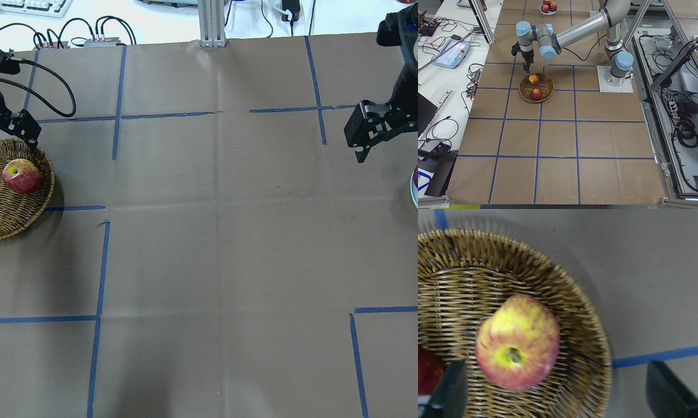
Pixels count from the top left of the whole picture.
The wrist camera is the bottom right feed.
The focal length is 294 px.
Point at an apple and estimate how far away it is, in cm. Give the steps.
Pixel: (518, 341)
Edges: (487, 377), (551, 314)
Span in pixels = sqrt((551 - 487)**2 + (377 - 314)**2) = 90 px
Real span ~ 7.0 cm
Distance from the camera = focal length * real span / span in pixels = 294 * 7.0 / 90 = 22.9 cm
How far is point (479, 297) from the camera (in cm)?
28.1
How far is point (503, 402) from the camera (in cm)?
29.7
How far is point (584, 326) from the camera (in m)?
0.254
